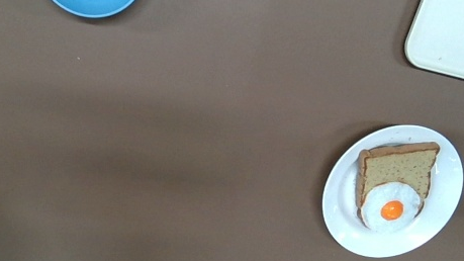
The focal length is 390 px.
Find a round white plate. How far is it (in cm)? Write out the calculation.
Location: (348, 230)
Edges: (340, 243), (445, 139)
Size in pixels = √((445 − 340)² + (243 − 139)²) = 148 px
True size ≈ 22.3 cm
Distance = focal length × true size ÷ size in pixels = 390 × 22.3 ÷ 148 = 58.8 cm
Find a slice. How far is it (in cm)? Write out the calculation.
Location: (406, 164)
Edges: (356, 177), (429, 175)
Size in pixels = √((429 − 356)² + (177 − 175)²) = 73 px
True size ≈ 10.0 cm
Distance = focal length × true size ÷ size in pixels = 390 × 10.0 ÷ 73 = 53.4 cm
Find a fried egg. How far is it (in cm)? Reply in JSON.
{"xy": [390, 205], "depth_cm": 60.2}
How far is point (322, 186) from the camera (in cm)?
62.0
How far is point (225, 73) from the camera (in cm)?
55.4
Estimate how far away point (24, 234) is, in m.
0.602
